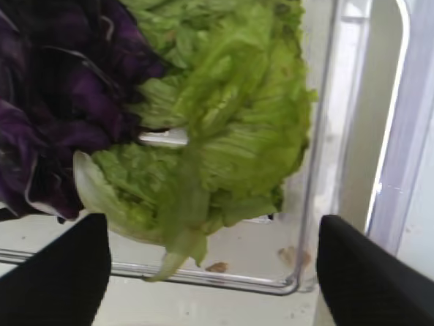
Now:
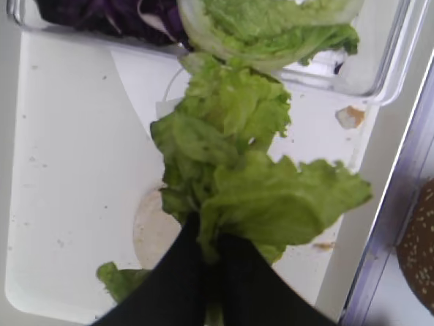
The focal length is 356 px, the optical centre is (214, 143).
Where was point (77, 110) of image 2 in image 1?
[3, 270]
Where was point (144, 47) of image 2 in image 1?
hidden
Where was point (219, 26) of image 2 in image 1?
[125, 194]
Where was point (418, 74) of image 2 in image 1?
[365, 204]
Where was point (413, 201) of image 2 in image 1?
out of view
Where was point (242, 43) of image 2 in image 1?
[150, 213]
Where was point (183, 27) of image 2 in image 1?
[81, 201]
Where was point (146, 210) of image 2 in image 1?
out of view
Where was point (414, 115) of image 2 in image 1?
hidden
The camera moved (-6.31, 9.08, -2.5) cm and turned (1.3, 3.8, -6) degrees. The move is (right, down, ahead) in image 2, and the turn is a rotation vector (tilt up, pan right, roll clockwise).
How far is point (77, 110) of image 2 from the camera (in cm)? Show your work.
Same point in image 1: (3, 270)
Lens distortion: small
Corrected for the turn = (3, 270) rotated by (-1.3, -3.8, 6) degrees = (-46, 260)
Shift in y = 260 − 110 = 150 px
Pixels from centre = 260 − 143 = 117 px
Depth = (focal length × move down − pixels from centre × move ahead) / shift = (356 × 9.08 − 117 × (-2.5)) / 150 = (3232.48 − (-292.5)) / 150 = 3524.98 / 150 = 23.5 cm
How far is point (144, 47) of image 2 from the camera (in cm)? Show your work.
Same point in image 1: hidden, so can't triangulate
Depth ≈ 22.8 cm
